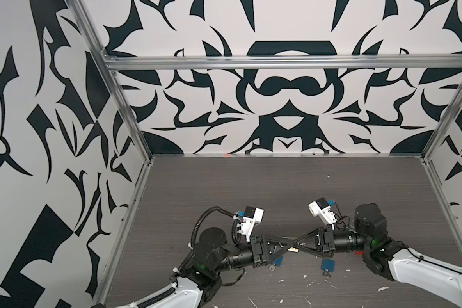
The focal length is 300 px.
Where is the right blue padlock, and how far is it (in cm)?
(328, 265), 94.1 cm
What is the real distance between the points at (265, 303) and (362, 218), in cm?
40.9
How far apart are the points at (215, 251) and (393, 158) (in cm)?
94.1
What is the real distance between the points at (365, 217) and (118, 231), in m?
0.874
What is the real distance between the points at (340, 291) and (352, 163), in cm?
56.1
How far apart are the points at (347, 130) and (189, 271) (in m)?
0.836
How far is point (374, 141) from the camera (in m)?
1.247
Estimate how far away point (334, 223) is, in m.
0.753
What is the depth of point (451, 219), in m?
1.112
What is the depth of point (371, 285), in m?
0.894
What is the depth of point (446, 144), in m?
1.178
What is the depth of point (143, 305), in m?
0.499
